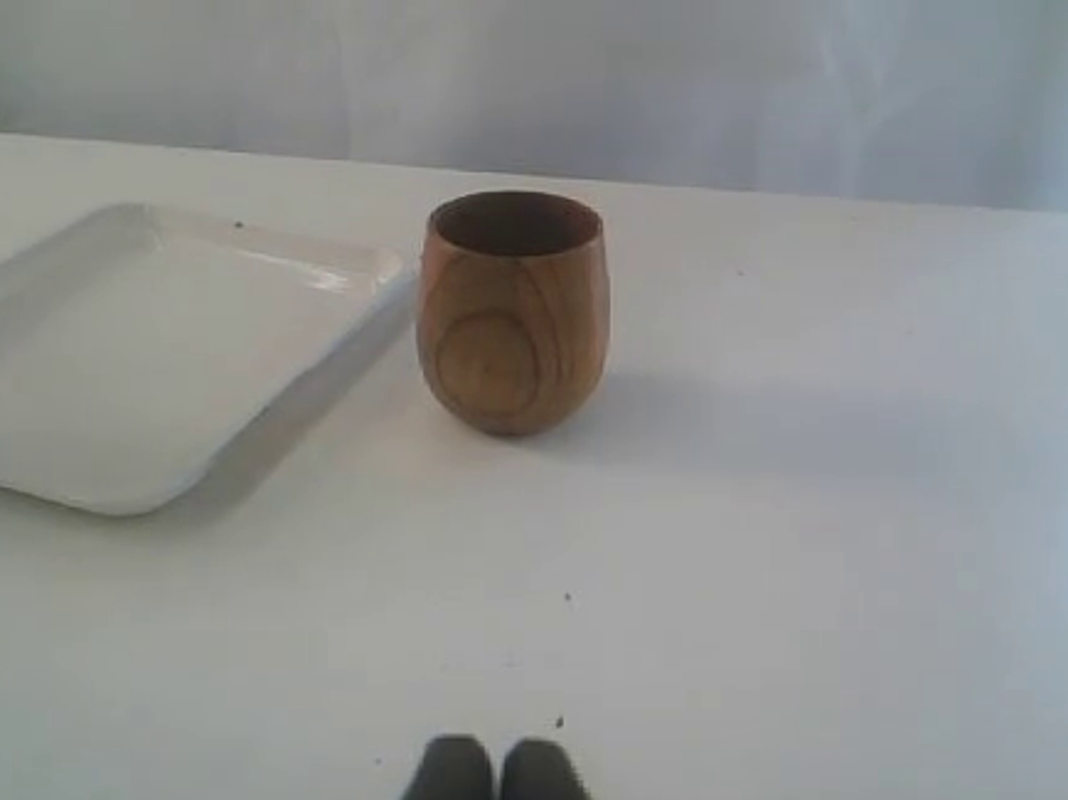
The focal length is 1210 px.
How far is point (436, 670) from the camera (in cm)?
36.9
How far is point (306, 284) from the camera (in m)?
0.600
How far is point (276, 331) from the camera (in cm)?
55.6
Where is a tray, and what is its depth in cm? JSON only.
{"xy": [94, 360], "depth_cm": 53.1}
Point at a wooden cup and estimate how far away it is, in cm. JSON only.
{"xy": [513, 308], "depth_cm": 44.3}
